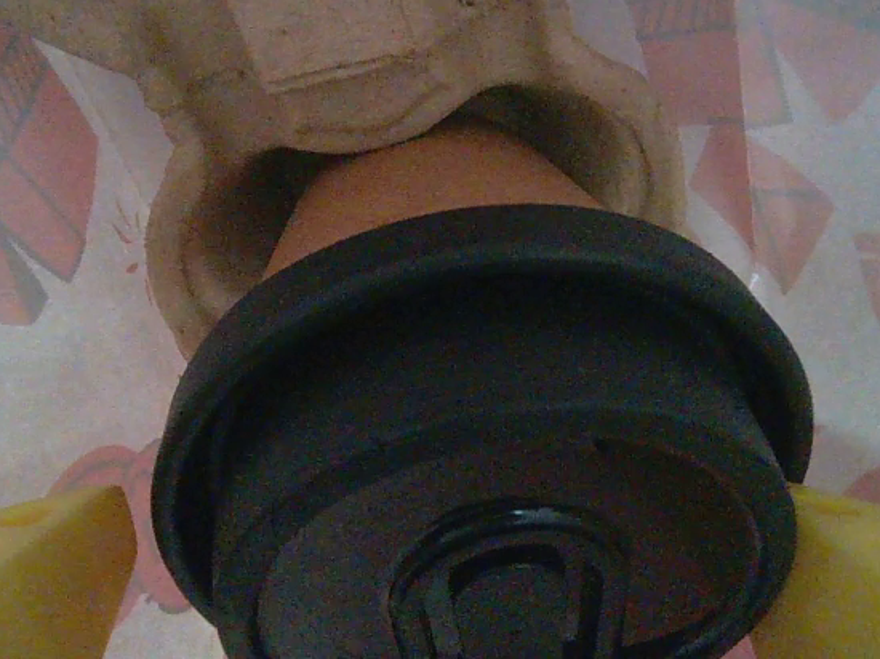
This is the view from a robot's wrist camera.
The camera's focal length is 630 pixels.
Is the takeout coffee at x=484, y=402 at a smaller or larger distance from the camera than the paper bag at x=4, y=195? Say closer or farther.
=> closer
Which way must the paper bag at x=4, y=195 move to reach the takeout coffee at x=484, y=402, left or right?
=> right
Considering only down and up in the image, which one backs the gripper off from the takeout coffee at x=484, y=402?
=> down
